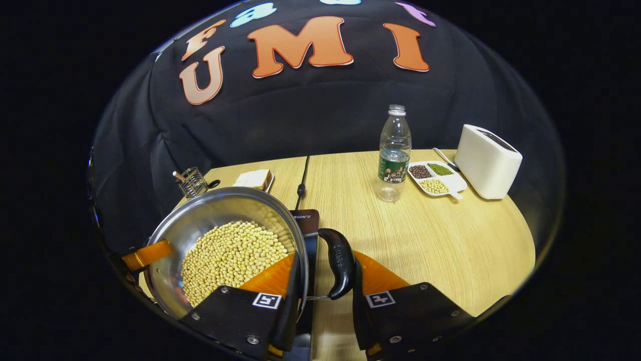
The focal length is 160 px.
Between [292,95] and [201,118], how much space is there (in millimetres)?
436

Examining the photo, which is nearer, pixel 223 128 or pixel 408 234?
pixel 408 234

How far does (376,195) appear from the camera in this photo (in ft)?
1.178

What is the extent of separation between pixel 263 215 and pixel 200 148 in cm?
69.1

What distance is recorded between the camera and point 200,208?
20.4 centimetres

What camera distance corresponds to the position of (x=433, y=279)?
159 mm

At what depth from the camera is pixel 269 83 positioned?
1.425 feet

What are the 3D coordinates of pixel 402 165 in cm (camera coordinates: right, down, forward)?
(15.2, -4.1, 27.2)

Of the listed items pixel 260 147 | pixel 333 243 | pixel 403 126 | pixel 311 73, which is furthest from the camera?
pixel 260 147

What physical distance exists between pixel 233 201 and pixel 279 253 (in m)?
0.110

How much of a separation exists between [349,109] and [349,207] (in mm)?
396

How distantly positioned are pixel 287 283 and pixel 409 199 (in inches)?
13.02

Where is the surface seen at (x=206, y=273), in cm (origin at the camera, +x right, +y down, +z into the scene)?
(-16.3, 14.2, 14.8)

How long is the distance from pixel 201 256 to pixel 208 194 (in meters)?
0.114

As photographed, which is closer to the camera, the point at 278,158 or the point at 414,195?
the point at 414,195

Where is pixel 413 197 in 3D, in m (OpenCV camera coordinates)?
(0.216, 0.034, 0.331)

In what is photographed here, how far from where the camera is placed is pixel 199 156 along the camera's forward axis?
61.9cm

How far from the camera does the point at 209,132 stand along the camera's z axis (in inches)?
21.50

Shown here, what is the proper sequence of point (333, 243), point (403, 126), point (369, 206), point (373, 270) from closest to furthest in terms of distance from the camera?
point (373, 270) < point (333, 243) < point (403, 126) < point (369, 206)

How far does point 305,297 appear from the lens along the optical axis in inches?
3.34

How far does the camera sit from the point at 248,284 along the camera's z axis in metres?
0.078

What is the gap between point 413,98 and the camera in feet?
1.477

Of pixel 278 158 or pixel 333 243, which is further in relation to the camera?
pixel 278 158
